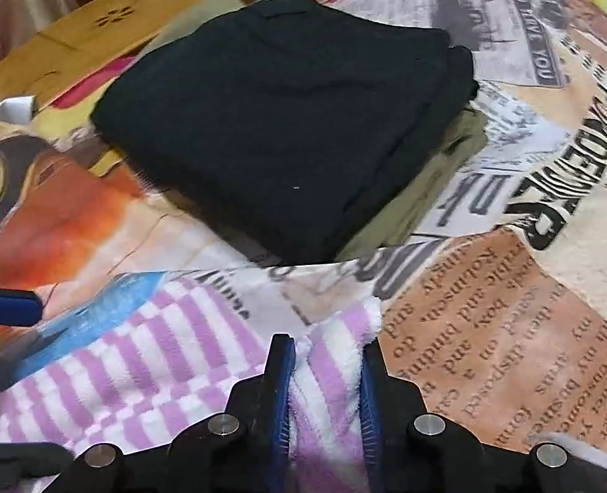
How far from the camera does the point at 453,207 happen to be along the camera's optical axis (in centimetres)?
22.3

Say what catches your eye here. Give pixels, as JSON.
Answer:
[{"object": "printed bedspread", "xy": [560, 341]}, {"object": "purple-striped pants", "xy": [177, 361]}]

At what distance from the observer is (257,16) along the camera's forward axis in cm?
31.2

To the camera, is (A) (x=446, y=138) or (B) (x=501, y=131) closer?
(A) (x=446, y=138)

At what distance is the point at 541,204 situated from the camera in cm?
20.6

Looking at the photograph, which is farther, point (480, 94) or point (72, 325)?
point (480, 94)

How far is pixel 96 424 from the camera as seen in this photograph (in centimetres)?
11.4

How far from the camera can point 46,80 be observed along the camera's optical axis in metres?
0.48

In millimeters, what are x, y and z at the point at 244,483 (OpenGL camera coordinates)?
(-11, -44, -65)

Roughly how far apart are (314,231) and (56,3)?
1584mm

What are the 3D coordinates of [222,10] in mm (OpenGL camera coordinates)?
(-89, 253, -370)

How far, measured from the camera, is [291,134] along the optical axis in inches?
9.30

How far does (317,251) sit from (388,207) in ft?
0.14

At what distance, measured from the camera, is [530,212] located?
0.20 metres

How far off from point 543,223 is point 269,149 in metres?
0.16

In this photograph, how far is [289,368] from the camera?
107 mm

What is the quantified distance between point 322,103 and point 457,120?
0.09 meters

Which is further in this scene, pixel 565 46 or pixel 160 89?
pixel 565 46
